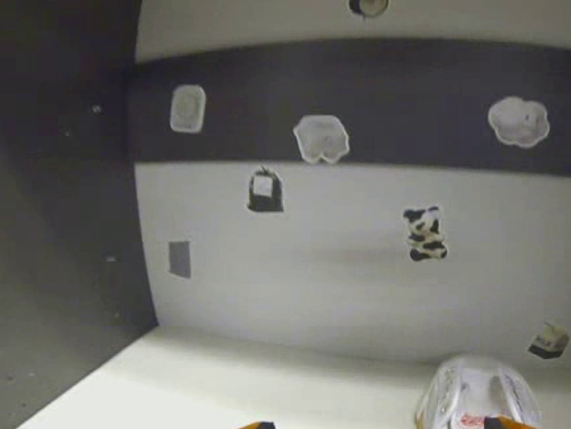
The camera is separated from the point at <551, 123> by 28.0 cm.
Relative to the camera, the point at <336, 362> sits at a depth of 38.4 cm.
Seen from the camera, the point at <81, 231> lies at a depth of 36.3 cm.
In this photo, of the point at <157, 325> and the point at <437, 219>, the more distant one is the point at <157, 325>.
The straight-line distance between the point at <81, 231> and the point at <437, 219> is 32.1 cm.
Between the point at <508, 38> and the point at <307, 173>, the one more in the foreground is the point at <508, 38>.
